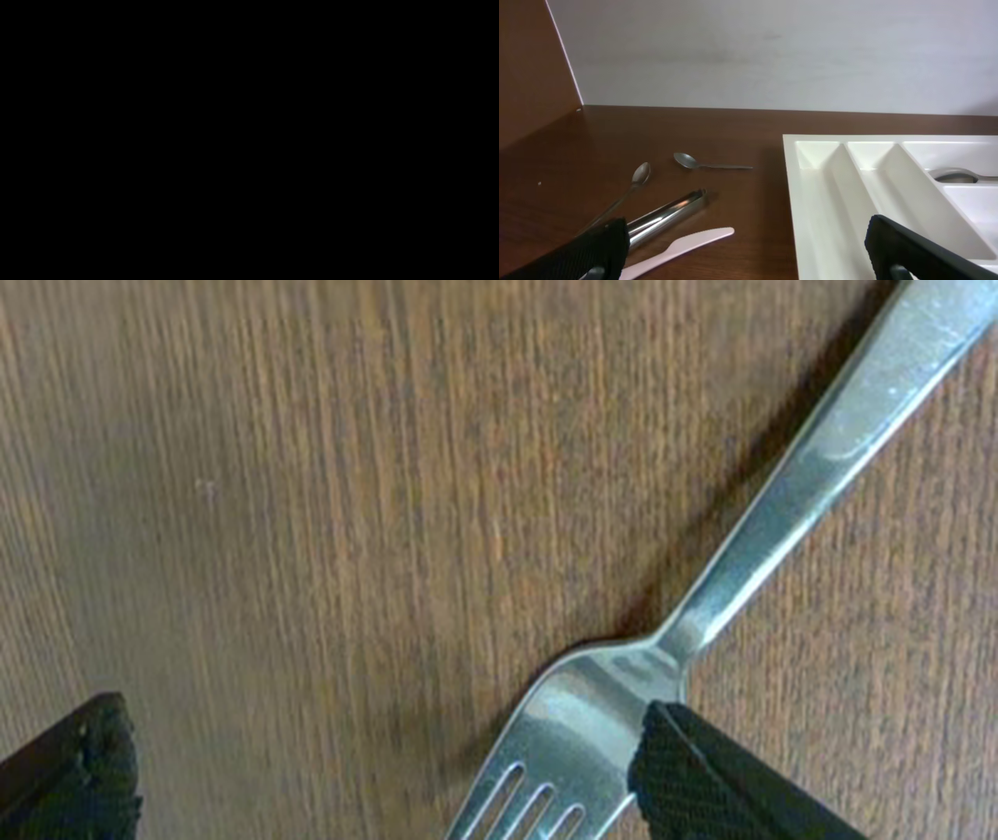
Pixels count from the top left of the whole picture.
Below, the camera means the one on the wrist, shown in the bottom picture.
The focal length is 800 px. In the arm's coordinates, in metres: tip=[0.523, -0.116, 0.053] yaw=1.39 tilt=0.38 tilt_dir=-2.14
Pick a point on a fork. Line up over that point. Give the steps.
Fork: pixel (884, 369)
Going straight down, the gripper lands at: (497, 549)
Offset right in the image ≈ 0.057 m
Offset up in the image ≈ 0.038 m
Image right, in the arm's axes = (cos(yaw), sin(yaw)) = (cos(1.39), sin(1.39)) = (0.180, 0.984)
Image up, in the arm's axes = (-sin(yaw), cos(yaw)) = (-0.984, 0.180)
Move = offset right × image right + offset up × image up = 0.057 × (0.180, 0.984) + 0.038 × (-0.984, 0.180) = (-0.027, 0.063) m
Goal = tip + move = (0.523, -0.116) + (-0.027, 0.063) = (0.496, -0.053) m
Length of the move = √((-0.027)² + 0.063²) = 0.069 m
Lined up already (within 0.02 m)? 0.069 ≥ 0.02, so no
